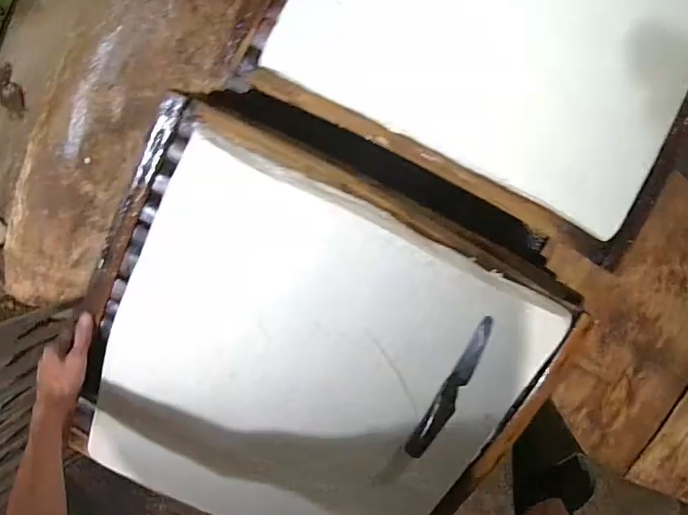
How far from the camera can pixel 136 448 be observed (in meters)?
0.580

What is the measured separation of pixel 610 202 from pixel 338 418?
421 millimetres

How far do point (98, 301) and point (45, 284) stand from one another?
14.84 inches

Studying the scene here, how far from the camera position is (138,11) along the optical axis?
709mm

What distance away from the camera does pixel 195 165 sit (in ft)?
1.614

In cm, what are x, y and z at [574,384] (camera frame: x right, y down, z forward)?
(47.8, 25.8, 93.4)

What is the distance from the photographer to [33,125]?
0.778 metres

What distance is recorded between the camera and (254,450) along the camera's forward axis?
1.895 ft

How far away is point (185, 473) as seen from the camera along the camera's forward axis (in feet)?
1.923

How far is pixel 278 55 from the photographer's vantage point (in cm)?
52.4

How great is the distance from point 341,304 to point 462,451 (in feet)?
0.846

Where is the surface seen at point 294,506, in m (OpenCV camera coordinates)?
(-0.063, 0.326, 0.598)

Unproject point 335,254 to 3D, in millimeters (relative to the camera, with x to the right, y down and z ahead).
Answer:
(-9, -3, 516)

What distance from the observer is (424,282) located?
52.8cm

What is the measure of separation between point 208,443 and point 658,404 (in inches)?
37.72

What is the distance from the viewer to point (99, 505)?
1051 millimetres
